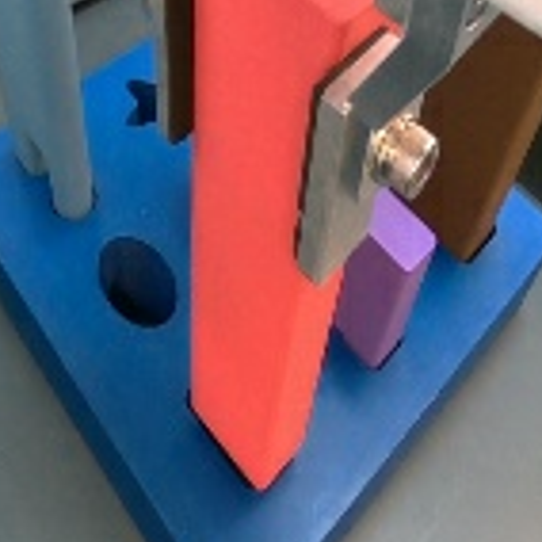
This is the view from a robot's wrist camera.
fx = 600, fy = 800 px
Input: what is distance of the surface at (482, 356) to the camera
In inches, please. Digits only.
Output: 13.4
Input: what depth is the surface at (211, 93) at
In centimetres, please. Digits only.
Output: 15.3
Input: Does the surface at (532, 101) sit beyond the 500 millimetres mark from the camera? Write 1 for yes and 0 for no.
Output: 0
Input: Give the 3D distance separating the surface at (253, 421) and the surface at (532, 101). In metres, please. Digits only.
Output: 0.146
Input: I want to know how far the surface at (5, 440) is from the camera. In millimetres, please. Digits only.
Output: 281
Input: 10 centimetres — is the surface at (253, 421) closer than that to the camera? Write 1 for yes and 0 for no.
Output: 0
